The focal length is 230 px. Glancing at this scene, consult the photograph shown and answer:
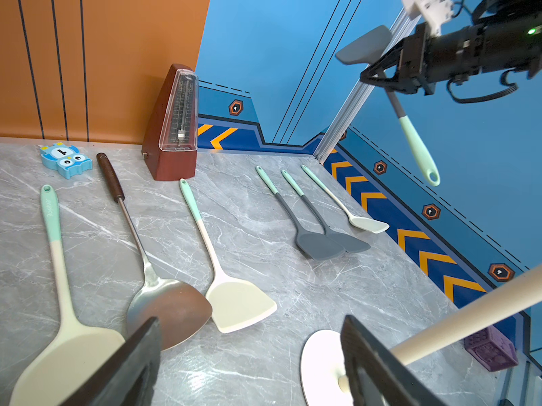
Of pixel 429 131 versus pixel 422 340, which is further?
pixel 429 131

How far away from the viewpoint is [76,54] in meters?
0.363

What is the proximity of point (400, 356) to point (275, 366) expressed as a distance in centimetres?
15.7

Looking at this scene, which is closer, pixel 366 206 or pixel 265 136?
pixel 265 136

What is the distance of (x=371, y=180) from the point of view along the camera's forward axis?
0.852 meters

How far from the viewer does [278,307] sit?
0.387 metres

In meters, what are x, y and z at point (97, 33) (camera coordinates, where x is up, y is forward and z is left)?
(0.273, 0.361, 0.298)

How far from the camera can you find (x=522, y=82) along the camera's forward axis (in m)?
0.577

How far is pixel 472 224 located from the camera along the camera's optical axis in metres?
0.662

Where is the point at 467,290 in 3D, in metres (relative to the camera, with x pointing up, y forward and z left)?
(-0.227, 0.682, -0.541)

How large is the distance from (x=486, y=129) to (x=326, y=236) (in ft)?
1.624

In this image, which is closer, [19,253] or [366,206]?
[19,253]

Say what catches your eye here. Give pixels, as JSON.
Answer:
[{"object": "grey spatula", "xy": [418, 149]}]

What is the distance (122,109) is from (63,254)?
315 mm

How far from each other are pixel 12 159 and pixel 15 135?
0.091 m

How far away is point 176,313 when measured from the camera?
0.281m

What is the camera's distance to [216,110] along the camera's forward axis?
1.930 feet

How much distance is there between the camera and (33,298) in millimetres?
243
